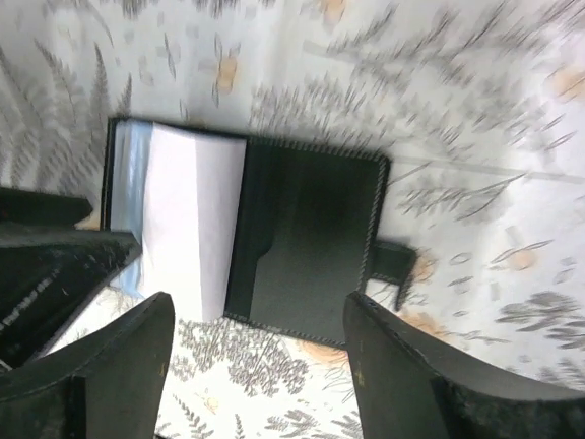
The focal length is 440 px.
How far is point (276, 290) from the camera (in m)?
0.236
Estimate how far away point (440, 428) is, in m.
0.070
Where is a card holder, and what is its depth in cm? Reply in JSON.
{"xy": [308, 257], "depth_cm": 22.8}
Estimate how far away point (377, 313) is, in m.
0.119
